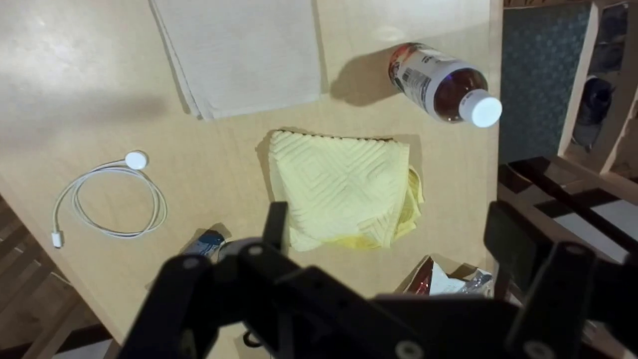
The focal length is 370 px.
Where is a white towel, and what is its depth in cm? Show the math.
Pixel: (240, 41)
Edge pixels: (171, 60), (316, 41)
Apparent span = √((316 − 171)² + (60 − 41)²) = 146 px
Real span ≈ 18.5 cm
Distance from the camera = focal length × real span ÷ apparent span = 370 × 18.5 ÷ 146 = 46.9 cm
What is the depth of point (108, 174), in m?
0.531
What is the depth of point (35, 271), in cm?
77.0
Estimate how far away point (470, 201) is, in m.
0.655
